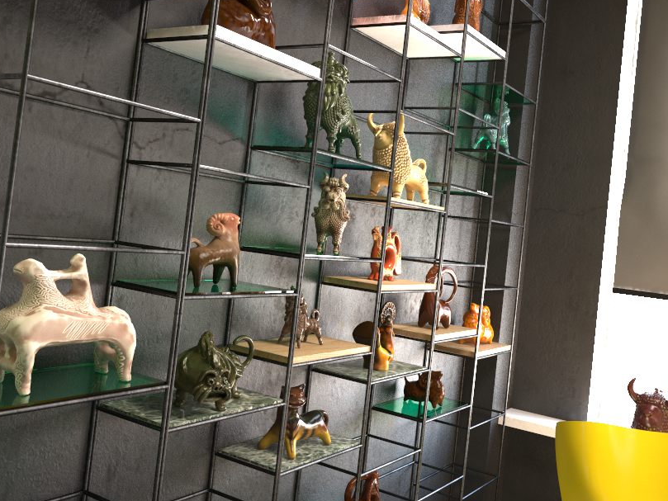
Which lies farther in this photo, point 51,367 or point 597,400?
point 597,400

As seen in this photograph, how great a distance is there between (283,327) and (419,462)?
1.02 m

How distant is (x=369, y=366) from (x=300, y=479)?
550 millimetres

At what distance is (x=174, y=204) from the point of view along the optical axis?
2.18m

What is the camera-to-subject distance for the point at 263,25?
2.11 m

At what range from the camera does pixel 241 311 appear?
8.15ft

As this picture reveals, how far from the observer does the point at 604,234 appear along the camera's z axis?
13.1 ft

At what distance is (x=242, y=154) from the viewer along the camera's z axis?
2.40 m

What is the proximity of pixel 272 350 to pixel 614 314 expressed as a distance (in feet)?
8.51

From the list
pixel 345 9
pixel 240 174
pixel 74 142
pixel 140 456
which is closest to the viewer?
pixel 74 142

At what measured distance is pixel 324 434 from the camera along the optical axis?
2604mm

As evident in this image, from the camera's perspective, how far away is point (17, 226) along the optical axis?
1.77 meters

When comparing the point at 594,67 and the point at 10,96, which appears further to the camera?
the point at 594,67

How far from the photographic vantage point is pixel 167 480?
7.51 feet

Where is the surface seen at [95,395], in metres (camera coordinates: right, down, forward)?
(-0.54, 0.33, 1.69)

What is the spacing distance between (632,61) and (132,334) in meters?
3.50

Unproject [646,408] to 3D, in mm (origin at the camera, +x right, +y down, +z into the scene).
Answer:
(1368, 693, 3209)

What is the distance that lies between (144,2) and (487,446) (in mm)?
3022

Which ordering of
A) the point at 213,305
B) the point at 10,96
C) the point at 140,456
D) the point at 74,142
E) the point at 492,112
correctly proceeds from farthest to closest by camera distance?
the point at 492,112 > the point at 213,305 > the point at 140,456 > the point at 74,142 > the point at 10,96

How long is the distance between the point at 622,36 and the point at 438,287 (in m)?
1.99

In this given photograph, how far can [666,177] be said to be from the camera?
383cm

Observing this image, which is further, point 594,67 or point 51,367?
point 594,67

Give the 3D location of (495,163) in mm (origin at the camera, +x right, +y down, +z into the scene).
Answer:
(781, -420, 3498)
